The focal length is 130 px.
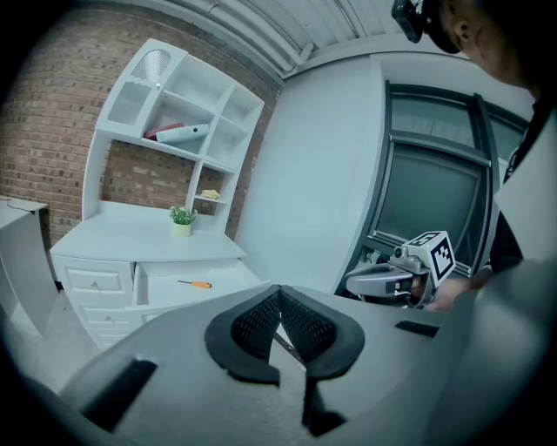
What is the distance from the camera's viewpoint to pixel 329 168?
2.693ft

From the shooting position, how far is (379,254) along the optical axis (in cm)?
89.7

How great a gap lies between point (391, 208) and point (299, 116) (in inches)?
44.30

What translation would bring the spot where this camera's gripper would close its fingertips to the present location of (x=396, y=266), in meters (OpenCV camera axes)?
(0.202, 0.028, 0.071)

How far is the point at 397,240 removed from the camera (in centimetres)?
71.9

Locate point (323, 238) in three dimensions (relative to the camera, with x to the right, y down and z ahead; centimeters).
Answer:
(28.7, 11.3, 81.1)

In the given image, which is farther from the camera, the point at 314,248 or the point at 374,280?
the point at 314,248

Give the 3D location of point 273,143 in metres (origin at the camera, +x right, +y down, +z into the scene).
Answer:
(-0.047, -0.792, 1.233)

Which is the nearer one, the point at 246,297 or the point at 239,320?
the point at 239,320

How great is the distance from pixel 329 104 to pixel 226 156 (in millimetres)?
990

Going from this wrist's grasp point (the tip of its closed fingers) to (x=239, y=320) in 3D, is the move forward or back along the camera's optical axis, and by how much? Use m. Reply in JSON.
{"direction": "back", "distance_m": 0.053}

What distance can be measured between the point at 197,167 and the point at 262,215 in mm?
682

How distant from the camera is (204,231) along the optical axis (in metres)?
0.940

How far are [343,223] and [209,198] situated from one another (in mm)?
918

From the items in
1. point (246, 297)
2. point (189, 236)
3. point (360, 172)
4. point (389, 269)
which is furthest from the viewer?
point (189, 236)

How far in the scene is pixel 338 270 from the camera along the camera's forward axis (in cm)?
72.1

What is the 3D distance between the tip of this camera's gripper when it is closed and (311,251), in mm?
794

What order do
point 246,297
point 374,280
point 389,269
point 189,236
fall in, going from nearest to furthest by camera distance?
point 246,297 < point 374,280 < point 389,269 < point 189,236

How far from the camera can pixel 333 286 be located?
756 millimetres

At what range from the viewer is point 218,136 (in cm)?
96.1

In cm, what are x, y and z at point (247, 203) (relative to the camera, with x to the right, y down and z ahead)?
(-33.7, -18.9, 141.2)

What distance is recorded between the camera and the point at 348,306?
0.209 ft

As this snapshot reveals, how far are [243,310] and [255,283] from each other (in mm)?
689

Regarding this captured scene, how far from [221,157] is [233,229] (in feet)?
2.576

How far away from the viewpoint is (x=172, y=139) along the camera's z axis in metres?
0.596

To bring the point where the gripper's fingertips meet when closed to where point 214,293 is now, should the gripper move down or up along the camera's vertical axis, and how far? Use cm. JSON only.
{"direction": "down", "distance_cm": 29.9}

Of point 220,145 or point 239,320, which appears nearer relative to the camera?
point 239,320
